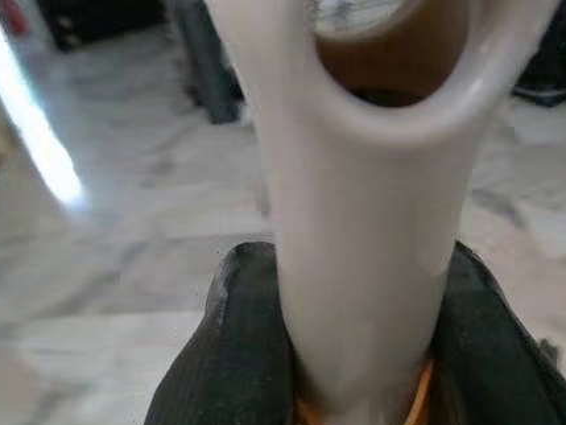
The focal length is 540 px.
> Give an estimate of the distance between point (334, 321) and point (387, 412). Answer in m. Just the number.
0.018
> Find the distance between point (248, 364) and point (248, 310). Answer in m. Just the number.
0.009
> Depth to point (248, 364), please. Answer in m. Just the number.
0.064
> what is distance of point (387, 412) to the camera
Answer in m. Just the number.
0.071
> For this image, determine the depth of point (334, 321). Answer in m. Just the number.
0.063
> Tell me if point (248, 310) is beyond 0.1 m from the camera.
No.
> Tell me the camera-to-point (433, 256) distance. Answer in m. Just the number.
0.060
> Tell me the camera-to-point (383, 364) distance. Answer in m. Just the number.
0.066
